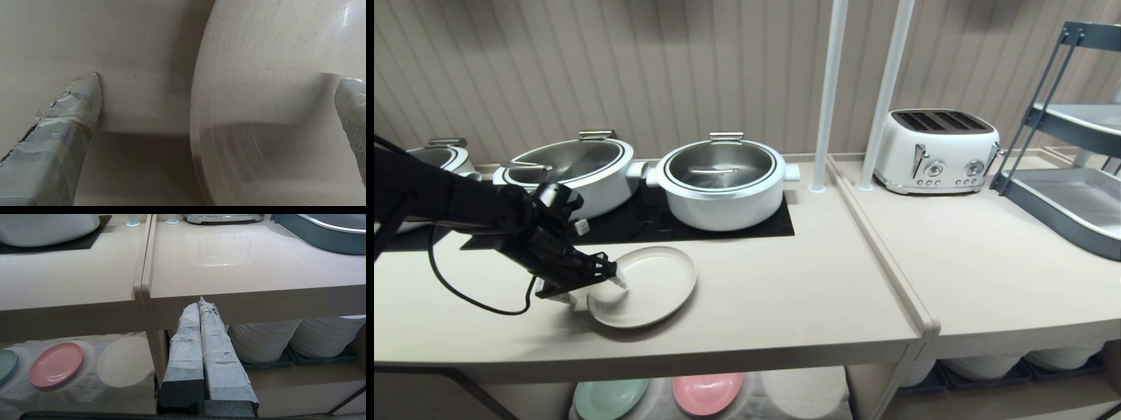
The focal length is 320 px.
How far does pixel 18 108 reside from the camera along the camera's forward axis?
0.123 m

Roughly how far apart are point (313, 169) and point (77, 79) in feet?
0.386

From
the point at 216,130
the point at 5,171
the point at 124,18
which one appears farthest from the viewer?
the point at 216,130

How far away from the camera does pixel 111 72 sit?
122mm

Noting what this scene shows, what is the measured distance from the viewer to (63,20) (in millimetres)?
112

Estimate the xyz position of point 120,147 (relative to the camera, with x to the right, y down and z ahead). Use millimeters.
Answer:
(-26, 19, 137)

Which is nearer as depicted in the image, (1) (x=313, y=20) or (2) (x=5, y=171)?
(2) (x=5, y=171)

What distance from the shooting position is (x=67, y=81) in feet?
0.397

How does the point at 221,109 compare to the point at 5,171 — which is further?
the point at 221,109

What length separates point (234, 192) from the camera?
151 mm

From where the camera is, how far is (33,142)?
0.090m

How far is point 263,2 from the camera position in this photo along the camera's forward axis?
120 mm

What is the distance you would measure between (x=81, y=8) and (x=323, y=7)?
0.091 metres

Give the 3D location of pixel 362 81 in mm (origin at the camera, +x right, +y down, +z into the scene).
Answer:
(80, -10, 140)

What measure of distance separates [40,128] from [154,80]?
4.6cm

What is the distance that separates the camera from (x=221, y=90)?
133mm

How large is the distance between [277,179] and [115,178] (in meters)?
0.078

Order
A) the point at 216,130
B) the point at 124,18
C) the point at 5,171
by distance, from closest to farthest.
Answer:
the point at 5,171, the point at 124,18, the point at 216,130

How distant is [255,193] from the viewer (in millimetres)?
155

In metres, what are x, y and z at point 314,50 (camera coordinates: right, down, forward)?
(0.055, -0.022, 0.131)

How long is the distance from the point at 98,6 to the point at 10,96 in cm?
4.7

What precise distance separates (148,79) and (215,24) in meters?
0.033

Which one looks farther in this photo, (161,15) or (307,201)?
(307,201)
